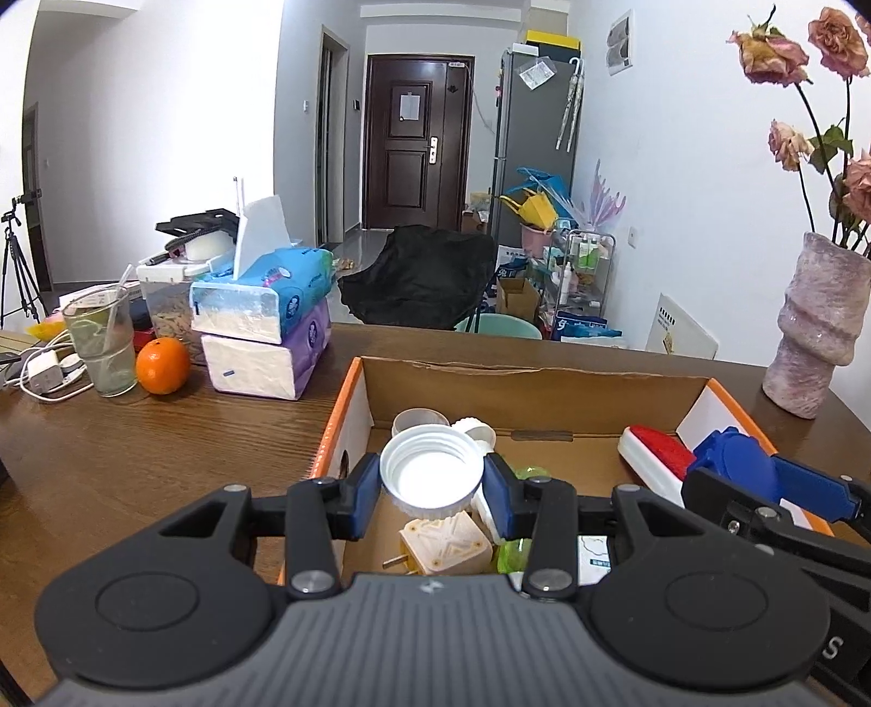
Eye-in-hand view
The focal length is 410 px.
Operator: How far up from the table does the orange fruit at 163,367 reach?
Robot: It's 5.3 centimetres tall.
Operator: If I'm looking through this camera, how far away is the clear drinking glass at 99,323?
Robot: The camera is 32.7 centimetres from the clear drinking glass at 99,323.
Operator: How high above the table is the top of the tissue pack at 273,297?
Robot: Its top is 12.5 centimetres up.
